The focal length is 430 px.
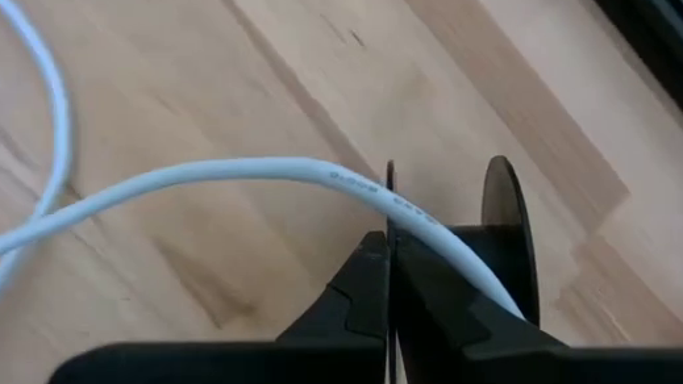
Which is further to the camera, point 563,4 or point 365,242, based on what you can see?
point 563,4

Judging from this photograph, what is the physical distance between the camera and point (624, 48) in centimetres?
18.8

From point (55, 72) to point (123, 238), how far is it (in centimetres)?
6.0

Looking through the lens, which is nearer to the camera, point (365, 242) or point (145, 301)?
point (365, 242)

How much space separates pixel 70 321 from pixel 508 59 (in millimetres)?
188

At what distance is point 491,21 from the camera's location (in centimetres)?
17.6

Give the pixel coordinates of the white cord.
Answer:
(191, 174)

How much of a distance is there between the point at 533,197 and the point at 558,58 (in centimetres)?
6.3

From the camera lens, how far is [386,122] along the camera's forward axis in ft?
0.535

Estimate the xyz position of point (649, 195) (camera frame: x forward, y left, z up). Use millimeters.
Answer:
(182, -135, -1)

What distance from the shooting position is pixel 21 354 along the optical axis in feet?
0.440

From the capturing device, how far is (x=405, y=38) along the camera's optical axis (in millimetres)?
168

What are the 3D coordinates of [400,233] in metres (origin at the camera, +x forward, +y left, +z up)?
(0.101, -0.014, -0.010)

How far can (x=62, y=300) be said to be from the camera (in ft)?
0.451

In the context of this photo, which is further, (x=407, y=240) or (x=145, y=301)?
(x=145, y=301)

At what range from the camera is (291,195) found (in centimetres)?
15.4

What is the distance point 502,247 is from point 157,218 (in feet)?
0.360

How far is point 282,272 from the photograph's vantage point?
0.494ft
